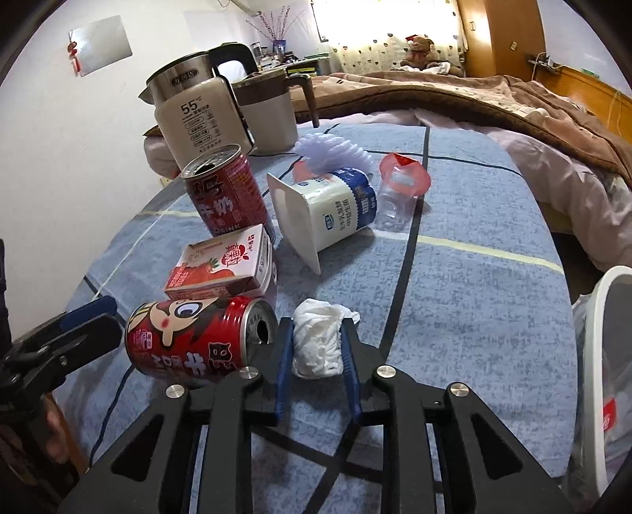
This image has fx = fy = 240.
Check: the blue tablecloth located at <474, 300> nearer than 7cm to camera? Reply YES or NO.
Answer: NO
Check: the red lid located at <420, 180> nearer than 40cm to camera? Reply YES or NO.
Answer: YES
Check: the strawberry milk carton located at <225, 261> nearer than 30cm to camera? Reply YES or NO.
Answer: YES
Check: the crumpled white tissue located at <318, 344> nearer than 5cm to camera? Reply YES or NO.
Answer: NO
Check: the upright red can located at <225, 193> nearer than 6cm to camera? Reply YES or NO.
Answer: NO
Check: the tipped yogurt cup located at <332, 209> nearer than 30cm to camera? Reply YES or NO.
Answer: YES
